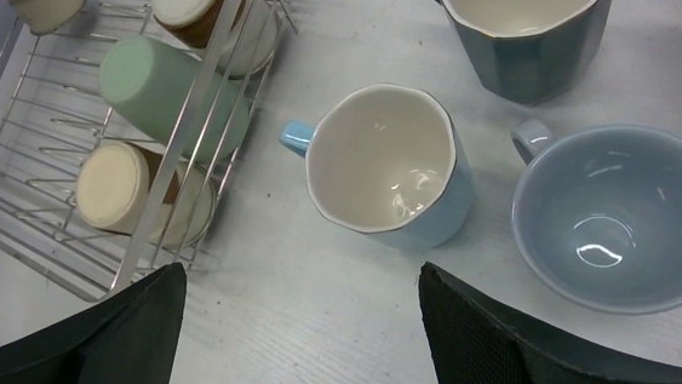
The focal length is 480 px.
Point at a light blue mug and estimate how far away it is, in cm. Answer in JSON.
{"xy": [387, 167], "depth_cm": 31.6}
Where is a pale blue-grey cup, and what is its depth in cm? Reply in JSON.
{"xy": [597, 202], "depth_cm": 25.8}
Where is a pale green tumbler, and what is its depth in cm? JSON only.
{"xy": [147, 75], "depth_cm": 31.5}
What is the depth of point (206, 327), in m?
0.404
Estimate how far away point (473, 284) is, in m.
0.317
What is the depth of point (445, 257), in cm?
32.9
